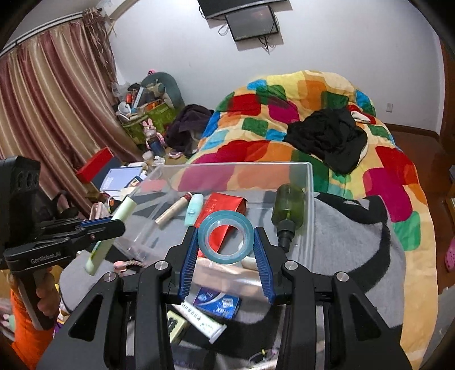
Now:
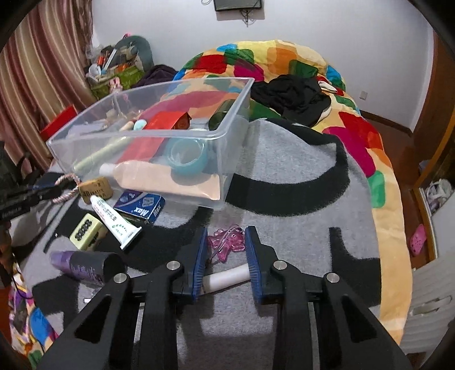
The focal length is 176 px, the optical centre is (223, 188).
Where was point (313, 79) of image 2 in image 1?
[345, 110]
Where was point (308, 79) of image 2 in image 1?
[340, 111]
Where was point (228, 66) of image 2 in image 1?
[262, 106]
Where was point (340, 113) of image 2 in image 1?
[376, 148]
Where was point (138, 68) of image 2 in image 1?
[168, 105]
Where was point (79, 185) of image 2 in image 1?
hidden
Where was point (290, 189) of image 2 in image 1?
hidden
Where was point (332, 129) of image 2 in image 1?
[372, 172]
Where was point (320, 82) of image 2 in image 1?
[353, 113]
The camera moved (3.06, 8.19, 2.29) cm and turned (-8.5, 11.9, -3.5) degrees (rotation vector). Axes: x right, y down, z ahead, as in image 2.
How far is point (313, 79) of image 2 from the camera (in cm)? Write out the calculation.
Match in image 1: (345, 110)
Lens distortion: too large to triangulate
Depth: about 56.9 cm
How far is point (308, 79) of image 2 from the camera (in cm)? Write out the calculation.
Match in image 1: (340, 111)
Lens distortion: too large to triangulate
Depth: about 56.7 cm
